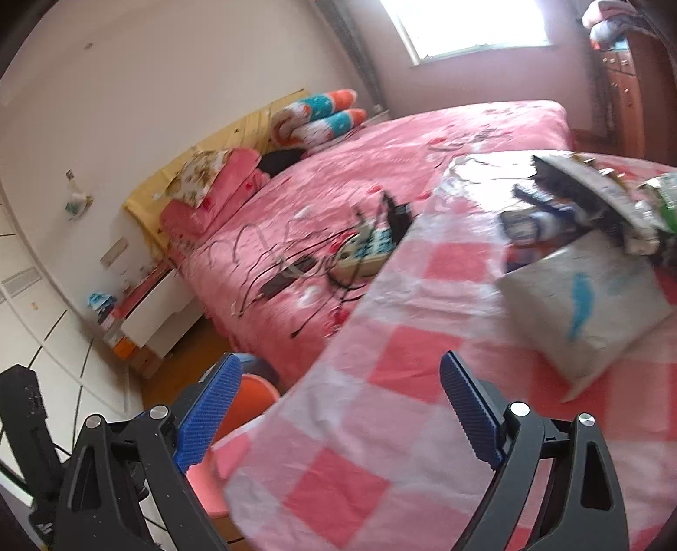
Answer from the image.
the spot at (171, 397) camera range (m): 1.2
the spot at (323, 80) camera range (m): 2.3
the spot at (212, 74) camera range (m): 1.6
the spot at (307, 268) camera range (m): 0.6
